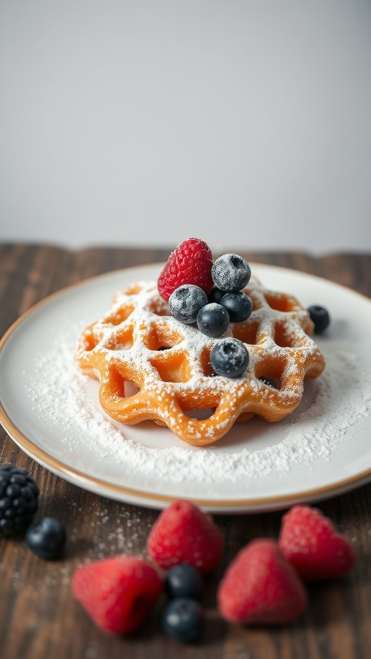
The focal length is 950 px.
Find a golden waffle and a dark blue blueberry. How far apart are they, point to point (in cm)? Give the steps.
Golden waffle: at (189, 367), depth ≈ 39.0 cm
Dark blue blueberry: at (183, 620), depth ≈ 30.9 cm
Gap across the image ≈ 7.9 cm
Depth gap = 39.0 - 30.9 = 8.1 cm
Straight-line distance = √(gap across the image² + depth gap²) = √(7.9² + 8.1²) = 11.3 cm
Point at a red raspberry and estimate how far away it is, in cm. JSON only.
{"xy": [116, 592], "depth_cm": 30.7}
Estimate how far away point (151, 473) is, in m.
0.358
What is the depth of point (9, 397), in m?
0.401
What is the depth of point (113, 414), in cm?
38.7
